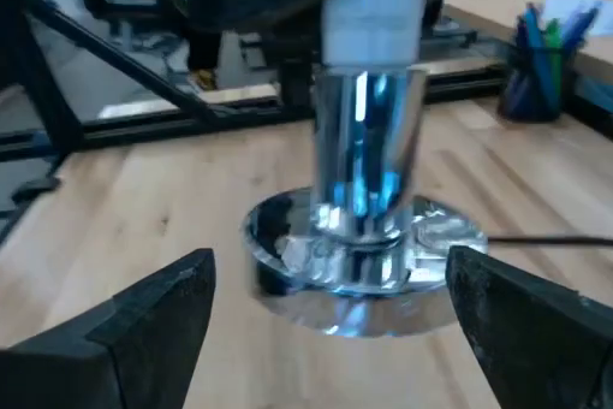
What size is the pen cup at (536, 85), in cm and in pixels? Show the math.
Real size ≈ 9.4 cm
Edges: (529, 121), (545, 49)
Size in the image = √((545 − 529)² + (121 − 49)²) = 74 px
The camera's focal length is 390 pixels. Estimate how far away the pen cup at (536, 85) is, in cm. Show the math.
Depth = focal length × real size / size in the image = 390 × 9.4 / 74 = 49.5 cm
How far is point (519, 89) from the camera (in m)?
0.520
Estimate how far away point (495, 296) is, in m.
0.084
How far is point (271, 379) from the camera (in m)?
0.270
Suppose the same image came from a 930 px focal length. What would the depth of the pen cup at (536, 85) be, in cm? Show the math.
Depth = focal length × real size / size in the image = 930 × 9.4 / 74 = 118.1 cm
